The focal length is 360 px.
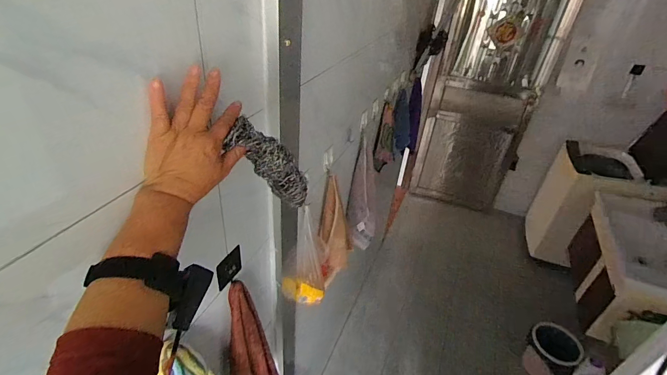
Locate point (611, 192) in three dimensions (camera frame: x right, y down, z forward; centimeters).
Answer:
(158.9, 3.1, 203.2)

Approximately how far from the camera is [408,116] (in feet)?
5.974

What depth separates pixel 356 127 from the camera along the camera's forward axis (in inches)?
46.13

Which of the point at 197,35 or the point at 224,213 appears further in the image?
the point at 224,213

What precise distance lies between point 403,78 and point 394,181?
1099mm

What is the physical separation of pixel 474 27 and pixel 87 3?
2.750 metres

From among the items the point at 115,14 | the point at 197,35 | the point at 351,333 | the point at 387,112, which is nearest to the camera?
the point at 115,14

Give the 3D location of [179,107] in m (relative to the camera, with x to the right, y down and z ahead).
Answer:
(-0.172, -0.090, 0.397)

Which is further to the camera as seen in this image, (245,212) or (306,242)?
(306,242)

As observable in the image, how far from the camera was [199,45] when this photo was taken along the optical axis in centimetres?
42.2

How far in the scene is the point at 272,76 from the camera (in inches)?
22.60

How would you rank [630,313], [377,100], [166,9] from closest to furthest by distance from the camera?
[166,9]
[377,100]
[630,313]

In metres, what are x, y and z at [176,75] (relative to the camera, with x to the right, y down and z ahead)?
(-0.172, -0.123, 0.392)

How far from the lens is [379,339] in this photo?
215.7cm

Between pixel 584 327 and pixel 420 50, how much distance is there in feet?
5.720

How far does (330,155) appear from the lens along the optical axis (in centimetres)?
99.2

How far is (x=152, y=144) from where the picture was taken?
388mm

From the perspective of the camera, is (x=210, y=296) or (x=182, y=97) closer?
(x=182, y=97)

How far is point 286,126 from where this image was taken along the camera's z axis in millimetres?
630

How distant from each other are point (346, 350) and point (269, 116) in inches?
82.64

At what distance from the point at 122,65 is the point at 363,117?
91.3cm

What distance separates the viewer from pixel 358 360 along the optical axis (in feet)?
6.899

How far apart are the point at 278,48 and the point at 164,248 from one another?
34.0 centimetres
